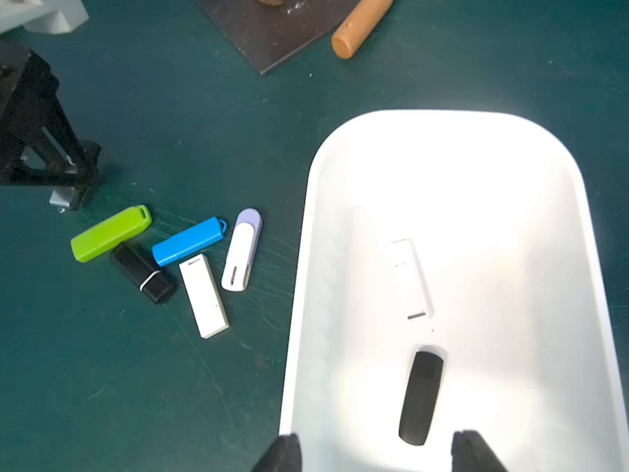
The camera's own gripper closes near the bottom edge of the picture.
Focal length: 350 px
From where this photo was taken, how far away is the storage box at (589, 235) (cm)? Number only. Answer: 20.2
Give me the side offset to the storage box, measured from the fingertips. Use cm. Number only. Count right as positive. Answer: +12.8
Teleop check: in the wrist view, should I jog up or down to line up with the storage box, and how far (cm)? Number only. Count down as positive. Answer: -1.3
